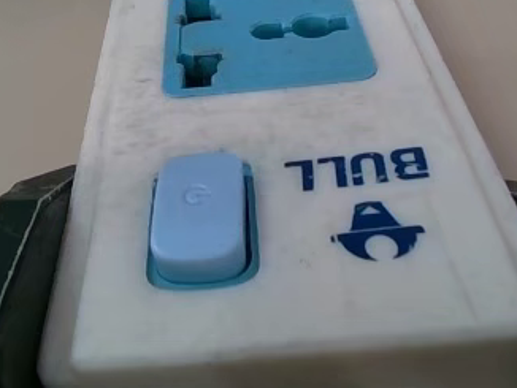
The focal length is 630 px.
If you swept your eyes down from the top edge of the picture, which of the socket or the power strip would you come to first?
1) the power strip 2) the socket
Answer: 2
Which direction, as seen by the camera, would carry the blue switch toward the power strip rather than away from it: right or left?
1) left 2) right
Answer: 2
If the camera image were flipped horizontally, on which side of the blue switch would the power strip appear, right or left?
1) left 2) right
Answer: 1
